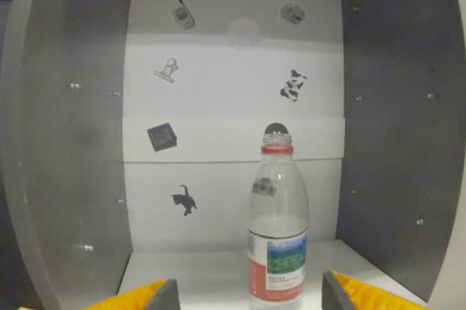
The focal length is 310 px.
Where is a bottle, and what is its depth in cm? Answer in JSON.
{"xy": [278, 222], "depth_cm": 27.4}
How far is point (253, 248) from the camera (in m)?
0.287
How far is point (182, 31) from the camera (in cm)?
46.1
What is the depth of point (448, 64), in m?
0.272
